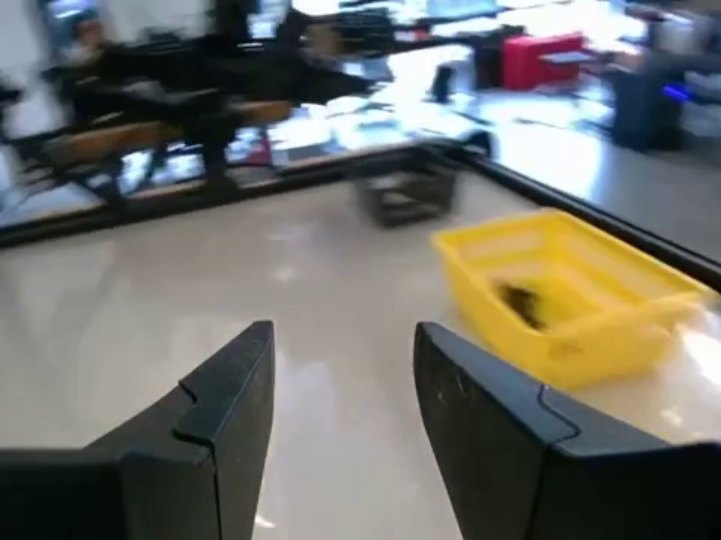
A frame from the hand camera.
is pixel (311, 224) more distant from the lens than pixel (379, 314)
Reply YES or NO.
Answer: YES.
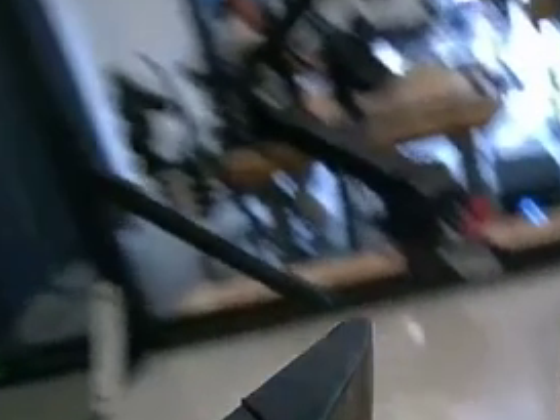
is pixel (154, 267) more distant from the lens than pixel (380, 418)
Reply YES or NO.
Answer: YES.
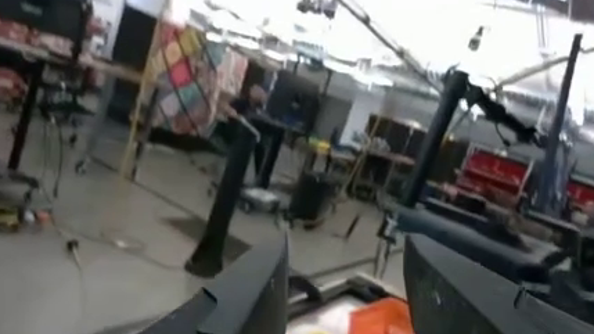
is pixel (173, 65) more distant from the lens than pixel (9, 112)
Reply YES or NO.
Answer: YES.
